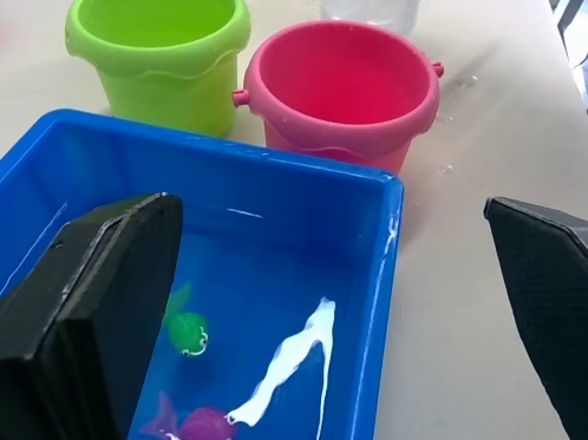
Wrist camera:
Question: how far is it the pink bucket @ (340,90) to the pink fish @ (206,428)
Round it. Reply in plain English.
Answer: The 3D distance between the pink bucket @ (340,90) and the pink fish @ (206,428) comes to 0.21 meters.

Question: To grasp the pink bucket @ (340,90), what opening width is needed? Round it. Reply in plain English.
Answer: From the image, the width of the pink bucket @ (340,90) is estimated at 0.10 meters.

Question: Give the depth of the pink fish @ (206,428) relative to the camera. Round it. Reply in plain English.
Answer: Judging by eye, the pink fish @ (206,428) is 0.19 meters from the camera.

